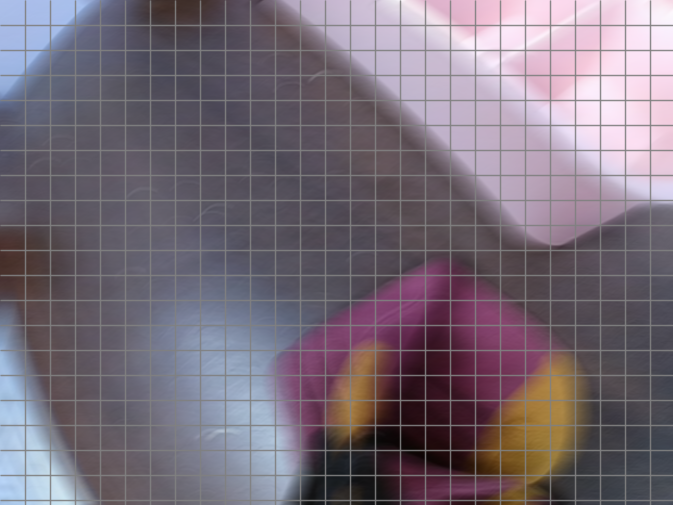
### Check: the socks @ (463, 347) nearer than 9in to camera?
Yes

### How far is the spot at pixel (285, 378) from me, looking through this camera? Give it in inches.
~5.2in

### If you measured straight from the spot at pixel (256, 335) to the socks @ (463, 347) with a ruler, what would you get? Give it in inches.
~3.5in

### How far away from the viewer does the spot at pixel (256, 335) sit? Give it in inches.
~6.2in

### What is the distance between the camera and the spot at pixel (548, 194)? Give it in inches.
~3.6in

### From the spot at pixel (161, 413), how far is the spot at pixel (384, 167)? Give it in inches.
~6.5in

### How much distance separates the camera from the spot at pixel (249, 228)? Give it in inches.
~6.7in

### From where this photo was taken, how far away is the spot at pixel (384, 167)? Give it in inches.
~6.5in

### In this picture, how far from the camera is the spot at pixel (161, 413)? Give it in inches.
~6.2in

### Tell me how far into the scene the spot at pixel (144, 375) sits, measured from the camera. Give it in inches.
~6.4in

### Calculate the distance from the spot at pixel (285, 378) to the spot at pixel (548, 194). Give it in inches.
~4.4in

